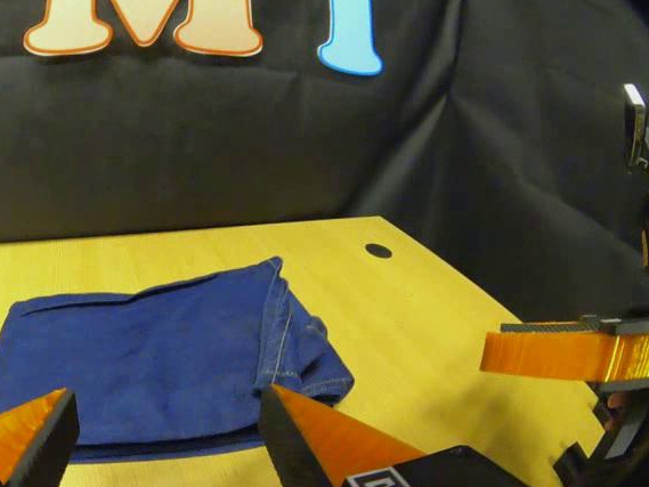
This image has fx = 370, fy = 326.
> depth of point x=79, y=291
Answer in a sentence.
It's roughly 40.1 cm from the lens.
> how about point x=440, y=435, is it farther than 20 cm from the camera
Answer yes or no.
Yes
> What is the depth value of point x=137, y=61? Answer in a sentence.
The camera is 38.3 cm from point x=137, y=61.
